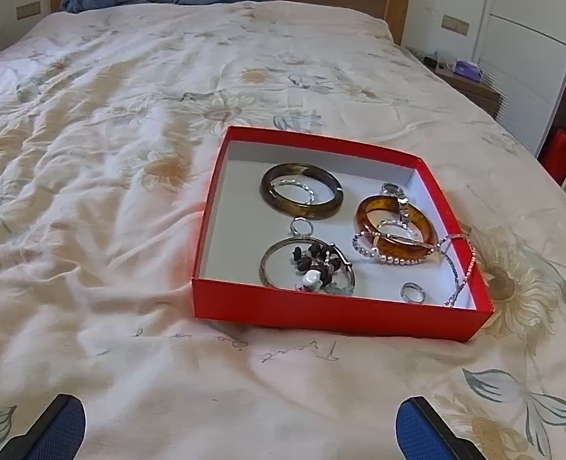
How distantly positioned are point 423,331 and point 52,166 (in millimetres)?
404

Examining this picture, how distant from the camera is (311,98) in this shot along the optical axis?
1.795 feet

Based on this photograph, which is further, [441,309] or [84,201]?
[84,201]

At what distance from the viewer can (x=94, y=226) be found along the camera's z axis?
282mm

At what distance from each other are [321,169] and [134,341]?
244mm

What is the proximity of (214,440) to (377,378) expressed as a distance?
0.10m

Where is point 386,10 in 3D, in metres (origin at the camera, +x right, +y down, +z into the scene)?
(0.554, -1.150, 1.607)

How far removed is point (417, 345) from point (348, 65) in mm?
771

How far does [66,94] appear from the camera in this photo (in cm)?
47.0

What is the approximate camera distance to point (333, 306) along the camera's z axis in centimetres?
21.3

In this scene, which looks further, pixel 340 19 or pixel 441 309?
pixel 340 19

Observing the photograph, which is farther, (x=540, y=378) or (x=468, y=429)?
(x=540, y=378)

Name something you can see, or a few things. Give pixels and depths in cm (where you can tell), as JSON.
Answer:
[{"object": "dark bangle", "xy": [302, 191]}, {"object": "chain", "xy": [461, 268]}, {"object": "amber bangle", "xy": [396, 229]}, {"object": "shallow red box", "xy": [327, 314], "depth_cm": 21.6}]

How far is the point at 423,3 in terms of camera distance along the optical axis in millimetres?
1625

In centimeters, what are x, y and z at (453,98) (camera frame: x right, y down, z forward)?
(39.1, -31.1, 74.1)

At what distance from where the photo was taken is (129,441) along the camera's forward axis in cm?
14.6

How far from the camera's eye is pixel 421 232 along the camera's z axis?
327 millimetres

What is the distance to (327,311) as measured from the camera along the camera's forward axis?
0.707ft
